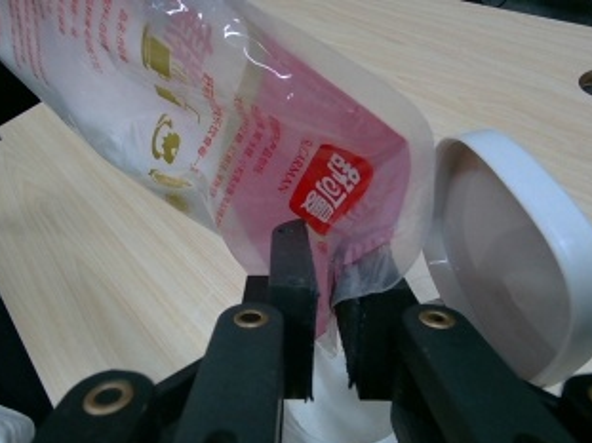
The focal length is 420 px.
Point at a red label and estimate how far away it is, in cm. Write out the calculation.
Location: (334, 183)
Edge pixels: (305, 173), (355, 205)
Size in pixels = √((355 − 305)² + (205 − 173)²) = 59 px
Real size ≈ 1.4 cm
Distance from the camera = focal length × real size / size in pixels = 420 × 1.4 / 59 = 10.0 cm
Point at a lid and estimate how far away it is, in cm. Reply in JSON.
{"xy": [516, 255], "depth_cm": 11.7}
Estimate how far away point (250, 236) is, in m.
0.125
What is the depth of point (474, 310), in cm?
15.7
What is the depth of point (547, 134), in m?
0.351
